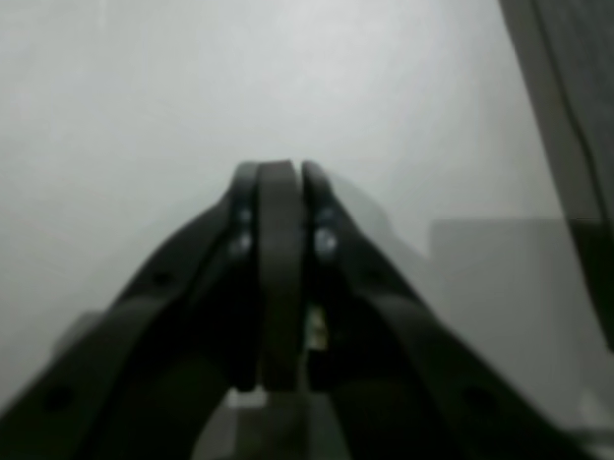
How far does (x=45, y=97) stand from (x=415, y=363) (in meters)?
0.101

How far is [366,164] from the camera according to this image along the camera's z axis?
12.4 cm

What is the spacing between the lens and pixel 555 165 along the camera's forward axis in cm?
12.6

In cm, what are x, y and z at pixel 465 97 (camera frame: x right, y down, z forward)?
(3.6, -3.0, 12.2)

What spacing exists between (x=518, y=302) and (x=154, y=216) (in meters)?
0.087

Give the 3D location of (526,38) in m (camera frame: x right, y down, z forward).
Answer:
(0.049, -0.043, 0.121)

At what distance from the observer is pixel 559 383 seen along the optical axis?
0.134m

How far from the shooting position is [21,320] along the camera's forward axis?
12.8 centimetres

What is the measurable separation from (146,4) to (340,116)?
0.167 feet

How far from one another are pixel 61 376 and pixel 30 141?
77 mm

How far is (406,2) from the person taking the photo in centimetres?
11.9

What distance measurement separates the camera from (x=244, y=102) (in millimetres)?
120

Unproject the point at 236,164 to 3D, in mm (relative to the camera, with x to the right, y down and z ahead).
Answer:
(-16, -15, 122)

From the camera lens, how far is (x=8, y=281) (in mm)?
126

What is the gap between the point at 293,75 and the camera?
0.393ft

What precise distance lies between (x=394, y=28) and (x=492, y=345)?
0.078 meters

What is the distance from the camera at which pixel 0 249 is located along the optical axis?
12.5 cm

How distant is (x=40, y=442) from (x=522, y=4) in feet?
0.407
